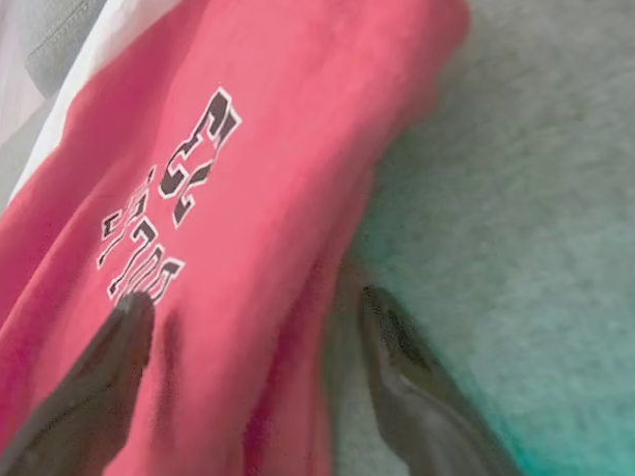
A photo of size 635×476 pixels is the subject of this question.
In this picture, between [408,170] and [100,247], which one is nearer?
[408,170]

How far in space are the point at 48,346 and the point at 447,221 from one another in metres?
0.116

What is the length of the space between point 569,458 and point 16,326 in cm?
13.7

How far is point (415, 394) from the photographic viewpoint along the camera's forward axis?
3.06 inches

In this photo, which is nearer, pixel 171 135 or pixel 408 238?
pixel 408 238

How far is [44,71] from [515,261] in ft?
1.595

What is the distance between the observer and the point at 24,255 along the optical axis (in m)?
0.150

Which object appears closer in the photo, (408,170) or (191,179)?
(408,170)

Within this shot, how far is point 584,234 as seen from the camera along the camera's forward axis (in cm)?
7.8

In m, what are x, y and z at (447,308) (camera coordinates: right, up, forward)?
(0.021, -0.011, 0.085)

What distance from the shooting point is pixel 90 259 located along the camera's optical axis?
0.481ft

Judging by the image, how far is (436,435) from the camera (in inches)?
2.85

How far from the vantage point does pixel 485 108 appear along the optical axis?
0.308 feet

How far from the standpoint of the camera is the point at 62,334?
0.139 m

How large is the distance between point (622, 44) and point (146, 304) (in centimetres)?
9.1

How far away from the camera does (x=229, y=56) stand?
0.450 feet

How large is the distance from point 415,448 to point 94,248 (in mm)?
112

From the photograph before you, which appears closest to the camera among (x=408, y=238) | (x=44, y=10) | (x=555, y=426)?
(x=555, y=426)

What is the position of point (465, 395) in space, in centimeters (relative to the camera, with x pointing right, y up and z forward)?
(2.2, -2.4, 7.9)

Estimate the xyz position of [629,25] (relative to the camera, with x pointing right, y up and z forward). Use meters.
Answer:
(0.047, 0.032, 0.085)

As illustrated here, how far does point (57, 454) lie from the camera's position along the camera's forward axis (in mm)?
63

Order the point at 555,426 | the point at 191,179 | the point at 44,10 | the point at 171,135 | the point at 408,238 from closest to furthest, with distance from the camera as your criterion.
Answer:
the point at 555,426 → the point at 408,238 → the point at 191,179 → the point at 171,135 → the point at 44,10
